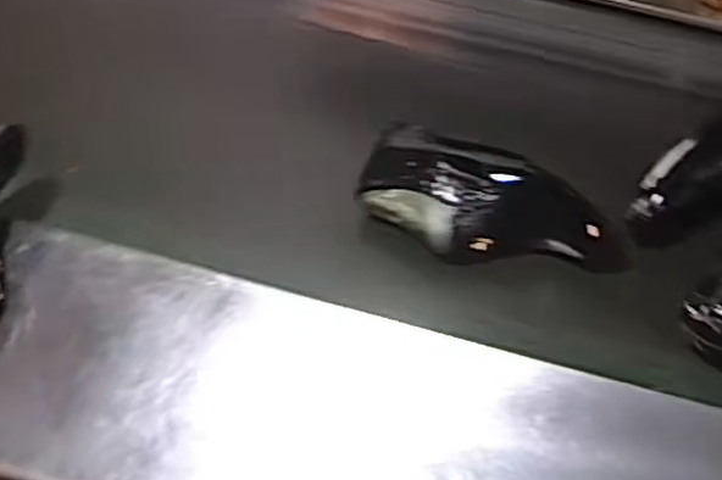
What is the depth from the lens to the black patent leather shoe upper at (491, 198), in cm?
80.0
